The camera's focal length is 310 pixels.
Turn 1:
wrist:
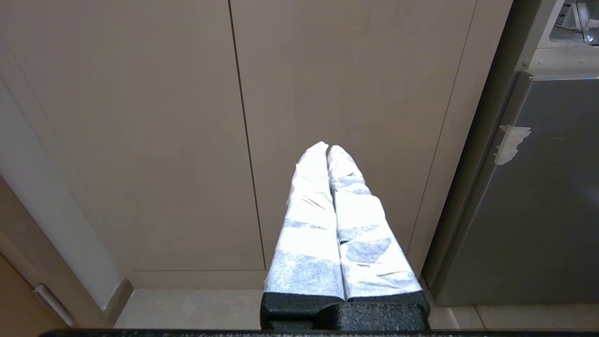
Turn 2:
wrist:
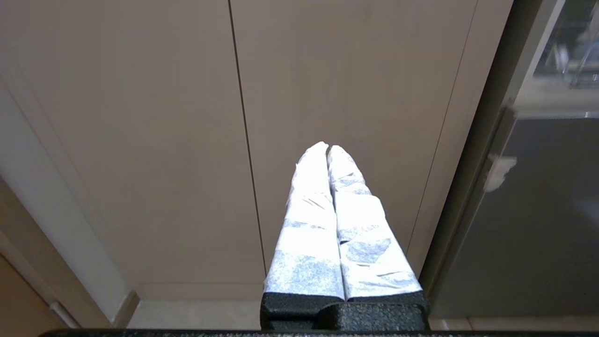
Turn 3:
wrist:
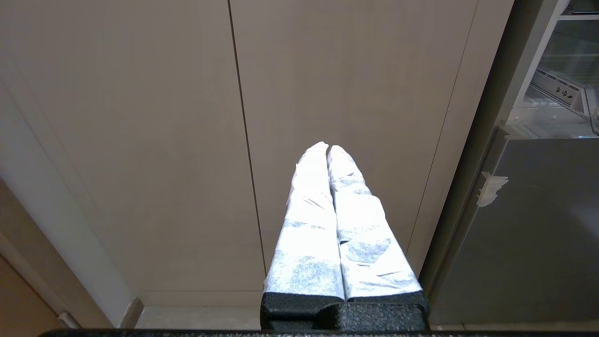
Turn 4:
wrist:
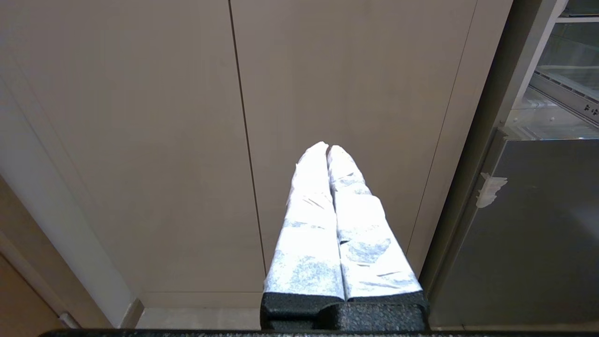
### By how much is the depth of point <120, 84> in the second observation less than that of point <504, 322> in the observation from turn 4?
53.4 cm

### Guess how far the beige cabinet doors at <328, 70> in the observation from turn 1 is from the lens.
79.6 cm

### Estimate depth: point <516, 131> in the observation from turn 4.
82.0 cm

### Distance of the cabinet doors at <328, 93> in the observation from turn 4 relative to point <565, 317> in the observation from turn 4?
147.3 cm

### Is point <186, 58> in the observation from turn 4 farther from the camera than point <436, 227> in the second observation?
no

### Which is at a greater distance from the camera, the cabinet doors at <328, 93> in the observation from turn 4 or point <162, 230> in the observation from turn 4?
point <162, 230> in the observation from turn 4

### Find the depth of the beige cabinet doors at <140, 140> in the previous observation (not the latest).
93.6 cm

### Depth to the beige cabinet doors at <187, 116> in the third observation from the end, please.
88.4 cm

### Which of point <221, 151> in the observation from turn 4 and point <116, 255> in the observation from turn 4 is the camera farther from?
point <116, 255> in the observation from turn 4

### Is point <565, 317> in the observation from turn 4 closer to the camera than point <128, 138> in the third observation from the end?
no

